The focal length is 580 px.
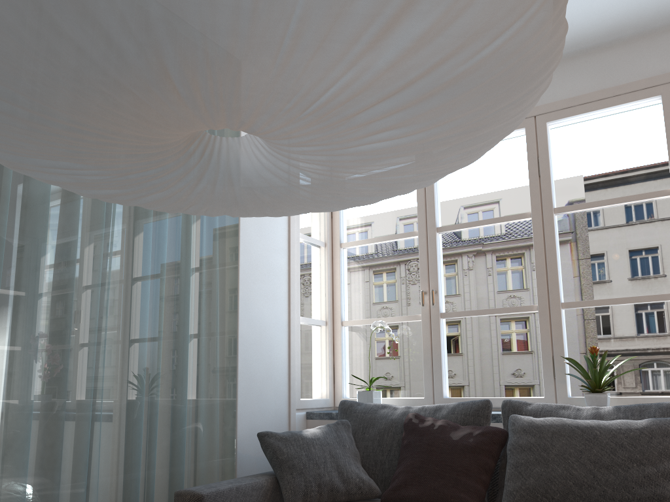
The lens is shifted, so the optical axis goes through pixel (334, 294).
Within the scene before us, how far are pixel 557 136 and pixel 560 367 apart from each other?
26.8m

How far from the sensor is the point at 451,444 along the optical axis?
2509mm

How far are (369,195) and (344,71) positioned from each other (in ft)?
2.11

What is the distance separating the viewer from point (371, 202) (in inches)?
68.0

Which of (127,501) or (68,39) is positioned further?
(127,501)

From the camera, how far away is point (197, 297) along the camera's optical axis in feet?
9.22

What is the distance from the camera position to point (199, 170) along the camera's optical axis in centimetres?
140

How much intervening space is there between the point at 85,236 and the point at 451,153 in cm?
159

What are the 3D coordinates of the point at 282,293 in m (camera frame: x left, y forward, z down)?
(0.31, 3.40, -0.01)

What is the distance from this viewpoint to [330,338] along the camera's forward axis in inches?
150

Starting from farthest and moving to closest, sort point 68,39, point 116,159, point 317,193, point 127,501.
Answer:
1. point 127,501
2. point 317,193
3. point 116,159
4. point 68,39

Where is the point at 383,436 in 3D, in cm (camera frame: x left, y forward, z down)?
(-23, 279, 69)

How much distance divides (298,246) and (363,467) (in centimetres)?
144

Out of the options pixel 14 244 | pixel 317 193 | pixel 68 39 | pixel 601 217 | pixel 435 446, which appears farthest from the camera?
pixel 601 217

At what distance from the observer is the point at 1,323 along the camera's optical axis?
1.99 metres

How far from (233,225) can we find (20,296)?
4.07ft

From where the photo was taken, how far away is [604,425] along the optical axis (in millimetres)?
2268

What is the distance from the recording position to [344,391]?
22570 mm

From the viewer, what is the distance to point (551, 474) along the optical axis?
87.7 inches

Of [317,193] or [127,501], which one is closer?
[317,193]

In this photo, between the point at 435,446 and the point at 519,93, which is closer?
the point at 519,93

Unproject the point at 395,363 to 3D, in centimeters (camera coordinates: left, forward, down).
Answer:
(-676, 6463, 767)

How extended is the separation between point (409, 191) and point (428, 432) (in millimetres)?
1322
